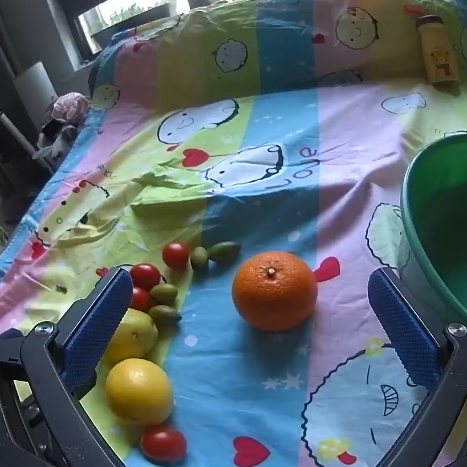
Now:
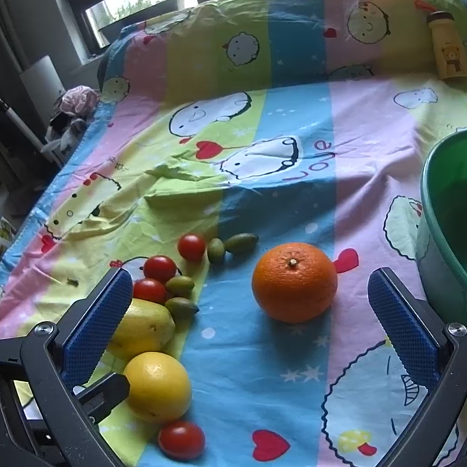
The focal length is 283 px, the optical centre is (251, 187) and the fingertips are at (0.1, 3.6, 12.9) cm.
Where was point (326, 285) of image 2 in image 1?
[305, 294]
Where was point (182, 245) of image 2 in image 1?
[166, 253]
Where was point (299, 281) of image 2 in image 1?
[277, 290]
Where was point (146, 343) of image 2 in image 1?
[129, 350]
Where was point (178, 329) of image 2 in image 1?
[162, 336]
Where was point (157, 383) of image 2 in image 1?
[138, 388]
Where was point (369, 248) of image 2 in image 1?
[351, 257]
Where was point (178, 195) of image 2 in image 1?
[163, 203]
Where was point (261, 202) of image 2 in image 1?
[244, 211]
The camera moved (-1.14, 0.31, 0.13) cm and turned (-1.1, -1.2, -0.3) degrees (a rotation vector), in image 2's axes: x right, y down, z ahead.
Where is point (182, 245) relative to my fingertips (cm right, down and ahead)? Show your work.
In image 1: (166, 253)
Lens distortion: too large to triangulate
Depth ≈ 27.3 cm
Right of the camera ≈ -6.9 cm
Down from the camera ≈ 5.7 cm
Offset = (right, down, depth) − fingertips = (-6.9, 5.7, 27.3) − (0.1, 3.6, 12.9) = (-7.0, 2.1, 14.4) cm
If I closed now, would that point be between the fingertips? no
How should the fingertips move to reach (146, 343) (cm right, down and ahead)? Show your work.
In image 1: (129, 350)
Lens distortion: too large to triangulate
Depth ≈ 18.2 cm
Right of the camera ≈ -8.0 cm
Down from the camera ≈ 11.9 cm
Offset = (right, down, depth) − fingertips = (-8.0, 11.9, 18.2) − (0.1, 3.6, 12.9) = (-8.1, 8.3, 5.3) cm
If I closed now, would that point be between the fingertips? no
